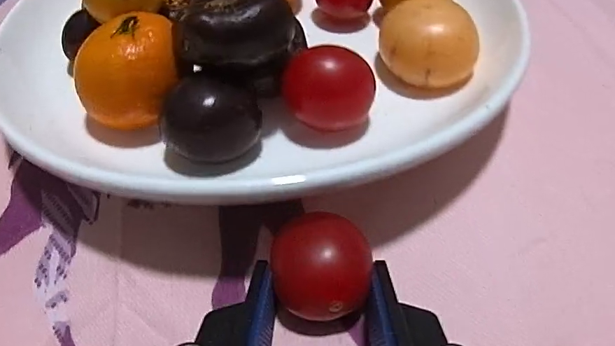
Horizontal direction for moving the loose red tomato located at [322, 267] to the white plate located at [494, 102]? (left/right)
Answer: Right.
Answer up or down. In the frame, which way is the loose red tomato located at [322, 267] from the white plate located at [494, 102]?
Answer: Down.
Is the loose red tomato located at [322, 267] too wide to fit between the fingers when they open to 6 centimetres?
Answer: No.
